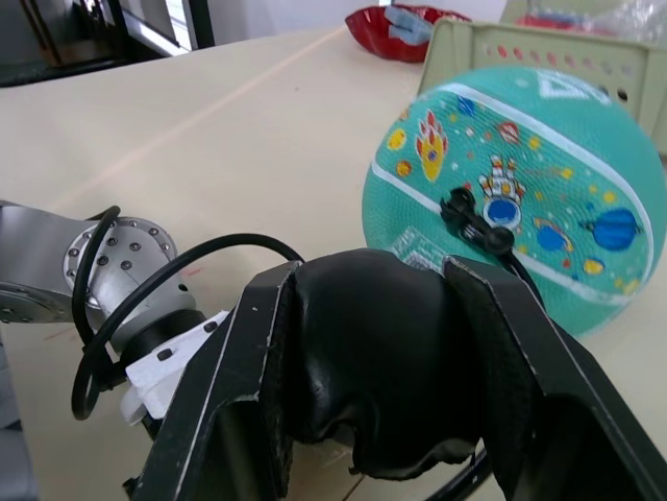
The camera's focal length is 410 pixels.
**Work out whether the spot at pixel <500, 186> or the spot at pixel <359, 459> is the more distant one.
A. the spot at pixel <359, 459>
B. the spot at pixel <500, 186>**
B

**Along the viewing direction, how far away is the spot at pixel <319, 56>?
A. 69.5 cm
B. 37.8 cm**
A

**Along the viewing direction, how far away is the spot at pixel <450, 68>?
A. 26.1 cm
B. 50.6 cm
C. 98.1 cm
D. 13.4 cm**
B

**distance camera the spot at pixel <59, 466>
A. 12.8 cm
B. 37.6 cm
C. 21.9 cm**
C

